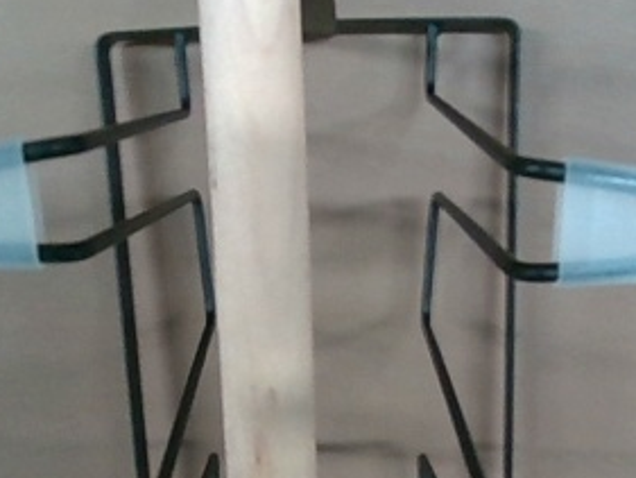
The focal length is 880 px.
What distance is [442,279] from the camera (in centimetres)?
29.9

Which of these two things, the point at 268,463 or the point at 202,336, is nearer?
the point at 268,463

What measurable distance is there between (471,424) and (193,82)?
0.150 m

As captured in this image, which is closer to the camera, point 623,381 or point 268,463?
point 268,463

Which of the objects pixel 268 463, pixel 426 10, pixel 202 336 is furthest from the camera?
pixel 202 336

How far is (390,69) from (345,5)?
0.024 metres

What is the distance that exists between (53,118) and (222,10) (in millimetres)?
185

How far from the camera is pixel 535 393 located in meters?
0.304

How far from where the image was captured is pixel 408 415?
0.308 meters

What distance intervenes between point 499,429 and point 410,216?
8.3 centimetres

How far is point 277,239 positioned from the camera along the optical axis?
0.131 meters

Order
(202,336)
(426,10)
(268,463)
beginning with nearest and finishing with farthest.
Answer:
(268,463) → (426,10) → (202,336)

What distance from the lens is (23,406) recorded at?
0.316 meters

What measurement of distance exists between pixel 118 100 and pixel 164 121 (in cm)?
1.9

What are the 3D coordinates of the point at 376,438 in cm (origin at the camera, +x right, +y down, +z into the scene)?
(2.1, 7.2, 31.0)

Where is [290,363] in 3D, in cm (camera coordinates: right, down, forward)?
(-0.4, 1.9, 13.2)

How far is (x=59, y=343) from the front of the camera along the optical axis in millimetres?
311

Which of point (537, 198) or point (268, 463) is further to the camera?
point (537, 198)

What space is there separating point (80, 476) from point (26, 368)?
0.149 feet

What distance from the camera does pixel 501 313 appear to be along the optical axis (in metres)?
0.299

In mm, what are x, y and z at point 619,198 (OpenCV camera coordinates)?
(49, -6, 143)

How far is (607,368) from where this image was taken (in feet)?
0.987

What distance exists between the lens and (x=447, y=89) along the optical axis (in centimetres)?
28.8
